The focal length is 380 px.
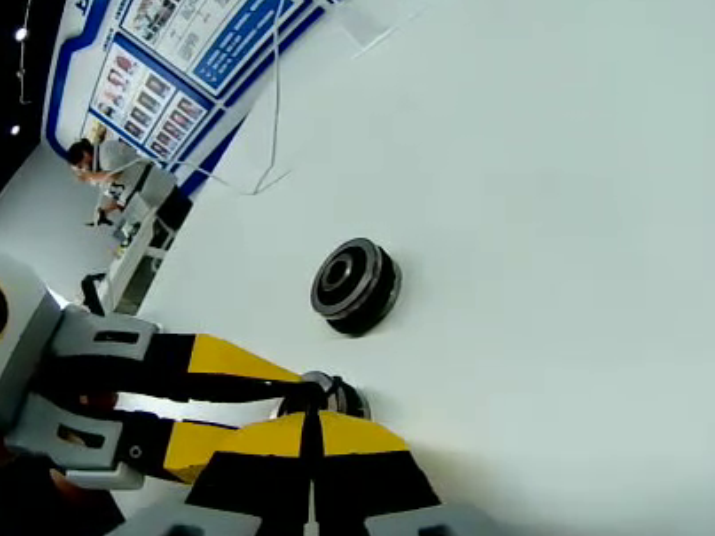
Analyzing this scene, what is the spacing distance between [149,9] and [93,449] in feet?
9.329

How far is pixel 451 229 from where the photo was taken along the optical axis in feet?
0.544

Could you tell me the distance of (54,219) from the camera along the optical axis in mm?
3222

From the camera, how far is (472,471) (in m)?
0.100

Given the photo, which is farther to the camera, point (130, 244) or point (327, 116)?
point (130, 244)

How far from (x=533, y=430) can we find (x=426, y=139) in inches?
7.05

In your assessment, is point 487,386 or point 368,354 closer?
point 487,386

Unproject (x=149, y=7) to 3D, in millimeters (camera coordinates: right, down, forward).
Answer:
(-1385, -1783, 1826)

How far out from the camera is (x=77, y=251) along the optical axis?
3.389 metres

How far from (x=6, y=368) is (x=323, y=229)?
20.7cm

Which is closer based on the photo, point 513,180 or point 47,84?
point 513,180

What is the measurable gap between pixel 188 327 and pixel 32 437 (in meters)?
0.252

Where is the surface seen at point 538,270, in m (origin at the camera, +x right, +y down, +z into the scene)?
(0.064, 0.002, 0.123)

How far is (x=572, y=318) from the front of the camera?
0.342 feet

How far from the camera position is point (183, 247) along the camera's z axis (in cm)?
58.3

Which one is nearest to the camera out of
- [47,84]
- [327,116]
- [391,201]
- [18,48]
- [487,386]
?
[487,386]

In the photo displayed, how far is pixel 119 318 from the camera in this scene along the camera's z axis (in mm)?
152

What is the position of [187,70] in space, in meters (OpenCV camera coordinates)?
(-1.231, -1.455, 2.280)

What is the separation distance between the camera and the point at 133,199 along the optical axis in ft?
6.481

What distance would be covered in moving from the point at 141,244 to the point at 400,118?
6.384 feet

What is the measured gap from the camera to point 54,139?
306.7 cm

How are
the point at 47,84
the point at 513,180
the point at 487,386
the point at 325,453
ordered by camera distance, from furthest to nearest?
the point at 47,84
the point at 513,180
the point at 487,386
the point at 325,453

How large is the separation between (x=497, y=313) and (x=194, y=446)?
4.61 inches
